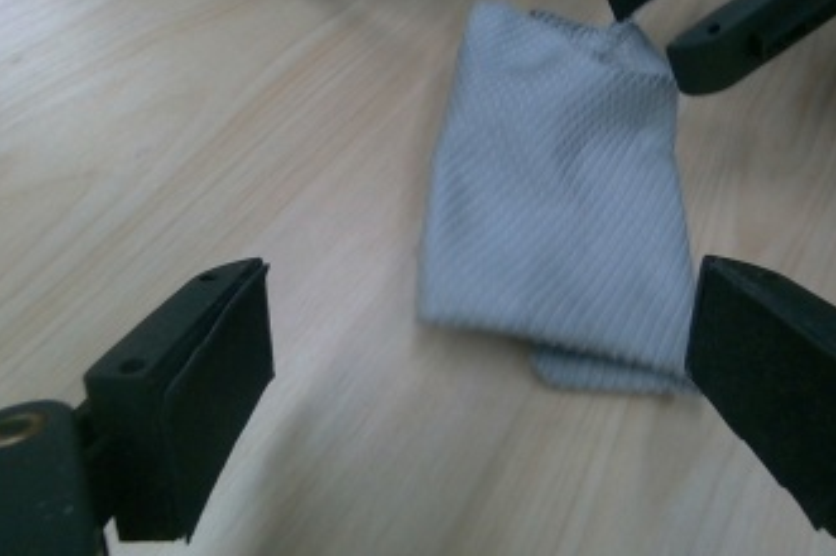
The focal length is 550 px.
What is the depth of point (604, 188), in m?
0.151
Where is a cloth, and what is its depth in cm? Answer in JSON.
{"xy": [554, 253], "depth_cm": 13.5}
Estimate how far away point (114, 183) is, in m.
0.152
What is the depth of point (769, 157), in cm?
19.2
